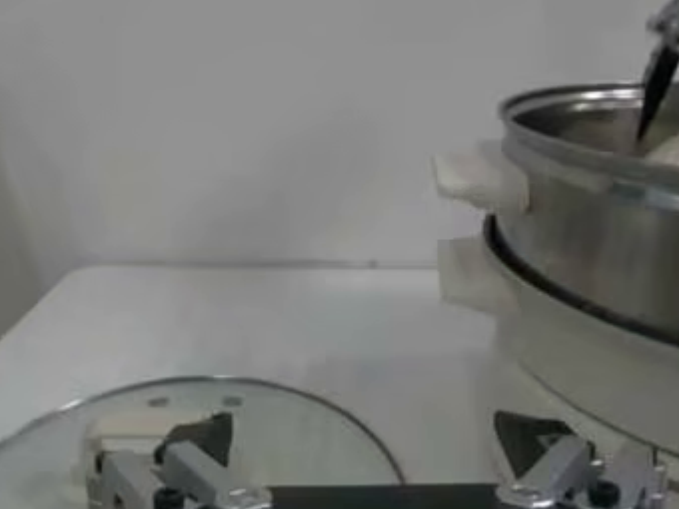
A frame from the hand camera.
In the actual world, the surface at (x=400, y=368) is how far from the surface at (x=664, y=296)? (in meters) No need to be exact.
0.29
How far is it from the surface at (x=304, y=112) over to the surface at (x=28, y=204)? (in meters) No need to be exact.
0.32
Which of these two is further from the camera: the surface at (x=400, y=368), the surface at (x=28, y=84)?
surface at (x=28, y=84)
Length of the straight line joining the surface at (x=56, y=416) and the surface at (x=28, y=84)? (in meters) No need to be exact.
0.37
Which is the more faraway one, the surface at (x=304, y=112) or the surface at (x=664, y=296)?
surface at (x=304, y=112)
